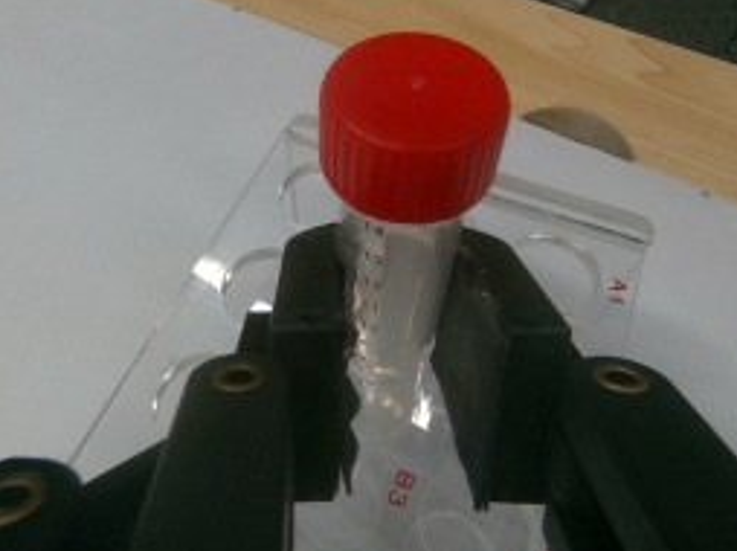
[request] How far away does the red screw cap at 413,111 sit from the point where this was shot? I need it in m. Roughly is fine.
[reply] About 0.05 meters.
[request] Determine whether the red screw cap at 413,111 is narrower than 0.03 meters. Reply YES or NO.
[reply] YES.
